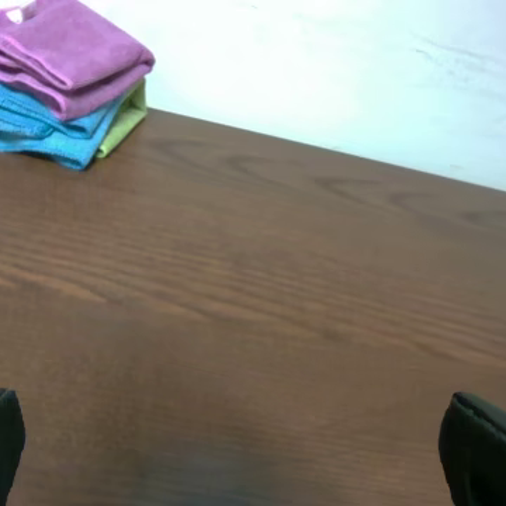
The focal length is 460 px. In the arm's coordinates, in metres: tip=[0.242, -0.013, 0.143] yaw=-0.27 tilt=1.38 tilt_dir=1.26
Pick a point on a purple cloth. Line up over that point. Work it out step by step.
Purple cloth: at (63, 56)
Going straight down, the gripper lands: below the image
Gap right in the image: about -0.139 m
Gap up in the image: about 0.375 m
Image right, in the arm's axes = (cos(yaw), sin(yaw)) = (cos(-0.27), sin(-0.27)) = (0.964, -0.267)
Image up, in the arm's axes = (-sin(yaw), cos(yaw)) = (0.267, 0.964)
Move = gap right * image right + gap up * image up = -0.139 * (0.964, -0.267) + 0.375 * (0.267, 0.964) = (-0.034, 0.399) m
New position = tip + move = (0.242, -0.013) + (-0.034, 0.399) = (0.208, 0.386) m
Length of the move = sqrt((-0.034)^2 + 0.399^2) = 0.400 m
Already lined up (within 0.02 m)? 0.400 >= 0.02, so no
